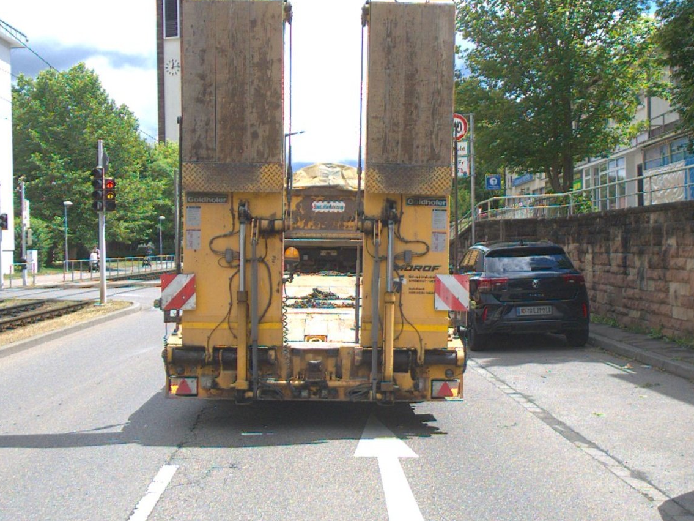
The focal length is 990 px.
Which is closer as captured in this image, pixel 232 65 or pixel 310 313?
pixel 232 65

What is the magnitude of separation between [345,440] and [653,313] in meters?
8.15

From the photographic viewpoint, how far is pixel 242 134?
808cm

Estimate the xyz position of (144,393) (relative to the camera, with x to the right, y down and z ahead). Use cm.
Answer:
(-210, 132, 1027)

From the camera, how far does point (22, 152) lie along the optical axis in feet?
220

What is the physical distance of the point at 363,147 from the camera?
8.17 meters

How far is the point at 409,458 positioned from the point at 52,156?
59644 mm

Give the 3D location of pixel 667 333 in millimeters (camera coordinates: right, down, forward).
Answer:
(4558, 988, 14089)

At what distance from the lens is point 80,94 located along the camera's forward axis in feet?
212

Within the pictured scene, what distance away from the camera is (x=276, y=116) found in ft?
26.4

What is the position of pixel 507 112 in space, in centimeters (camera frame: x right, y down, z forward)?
(419, -368, 2575)

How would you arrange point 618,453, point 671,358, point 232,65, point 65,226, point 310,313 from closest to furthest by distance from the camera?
point 618,453, point 232,65, point 310,313, point 671,358, point 65,226

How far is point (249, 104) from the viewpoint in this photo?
26.4ft

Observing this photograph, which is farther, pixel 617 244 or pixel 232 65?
pixel 617 244

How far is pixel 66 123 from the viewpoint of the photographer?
6484cm

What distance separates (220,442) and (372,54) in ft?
10.6

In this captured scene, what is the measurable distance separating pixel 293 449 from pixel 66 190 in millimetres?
58690

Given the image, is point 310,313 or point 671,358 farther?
point 671,358

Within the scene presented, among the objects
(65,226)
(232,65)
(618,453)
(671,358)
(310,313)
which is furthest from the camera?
(65,226)

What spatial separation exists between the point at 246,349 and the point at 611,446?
2.97m

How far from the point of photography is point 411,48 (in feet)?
26.7

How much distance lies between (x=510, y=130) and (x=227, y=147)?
20.1 meters

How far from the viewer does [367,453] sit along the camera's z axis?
741 centimetres
